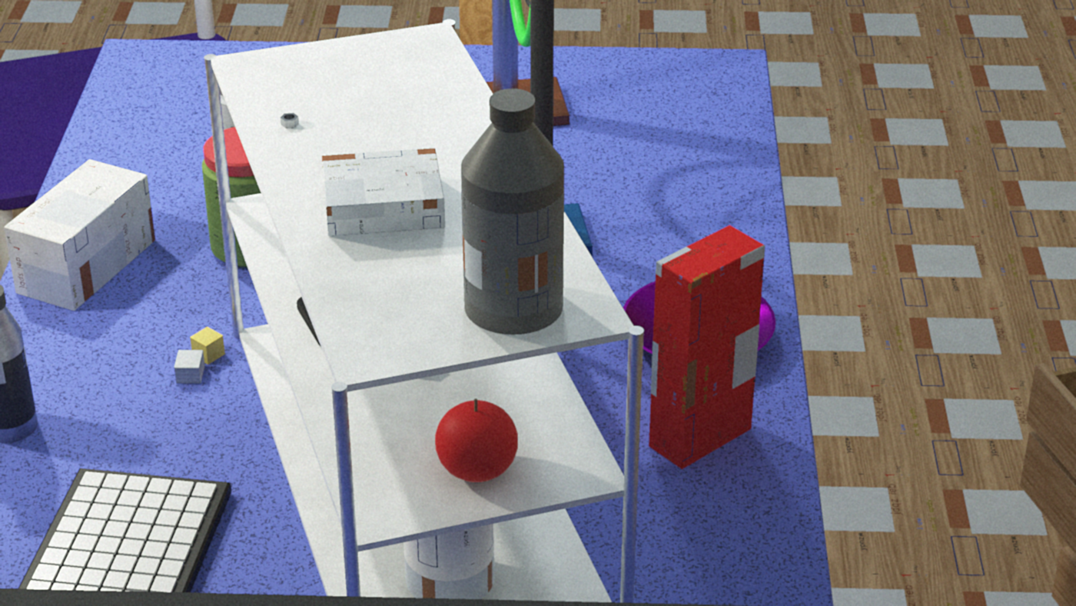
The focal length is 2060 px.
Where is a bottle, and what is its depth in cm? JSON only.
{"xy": [513, 221], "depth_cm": 134.9}
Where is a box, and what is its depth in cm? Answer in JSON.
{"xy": [705, 344], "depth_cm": 167.4}
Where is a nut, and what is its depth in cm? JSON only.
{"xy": [289, 120], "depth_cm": 162.6}
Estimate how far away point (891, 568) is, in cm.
301.5
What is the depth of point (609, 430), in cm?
177.8
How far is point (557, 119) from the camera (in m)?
2.20
